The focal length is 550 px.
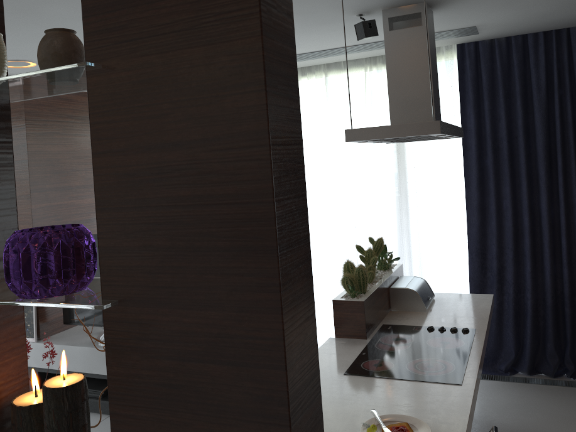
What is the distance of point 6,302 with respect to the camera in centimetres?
81

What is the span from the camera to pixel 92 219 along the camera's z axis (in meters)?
4.86

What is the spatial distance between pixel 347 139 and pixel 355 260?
2342mm

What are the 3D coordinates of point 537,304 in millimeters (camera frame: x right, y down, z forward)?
(1884, 662, 4310)

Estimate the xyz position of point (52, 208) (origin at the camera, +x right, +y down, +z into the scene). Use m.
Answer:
(-1.89, -0.06, 4.44)

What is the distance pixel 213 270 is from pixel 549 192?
3961 mm

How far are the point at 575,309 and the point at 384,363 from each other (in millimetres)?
2269

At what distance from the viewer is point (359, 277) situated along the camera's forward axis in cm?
312

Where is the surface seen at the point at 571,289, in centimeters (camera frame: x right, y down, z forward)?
(206, 53, 414)

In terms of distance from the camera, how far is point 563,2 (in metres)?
3.21

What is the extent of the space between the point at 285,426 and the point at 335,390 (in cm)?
179

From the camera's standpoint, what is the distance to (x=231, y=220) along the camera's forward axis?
688mm

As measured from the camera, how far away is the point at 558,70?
157 inches

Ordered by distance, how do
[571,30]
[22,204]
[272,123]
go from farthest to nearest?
[22,204] > [571,30] > [272,123]

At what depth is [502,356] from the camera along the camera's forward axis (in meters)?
4.45

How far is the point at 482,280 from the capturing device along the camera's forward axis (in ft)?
14.5

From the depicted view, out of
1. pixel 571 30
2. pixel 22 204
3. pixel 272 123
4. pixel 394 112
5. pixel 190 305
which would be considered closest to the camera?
pixel 272 123

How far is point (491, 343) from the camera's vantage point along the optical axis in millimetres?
4445

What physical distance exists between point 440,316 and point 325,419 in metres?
1.42

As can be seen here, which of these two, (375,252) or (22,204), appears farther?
(22,204)

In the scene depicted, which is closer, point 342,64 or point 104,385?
point 104,385

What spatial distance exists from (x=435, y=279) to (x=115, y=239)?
409 centimetres

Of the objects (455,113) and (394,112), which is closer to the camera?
(394,112)
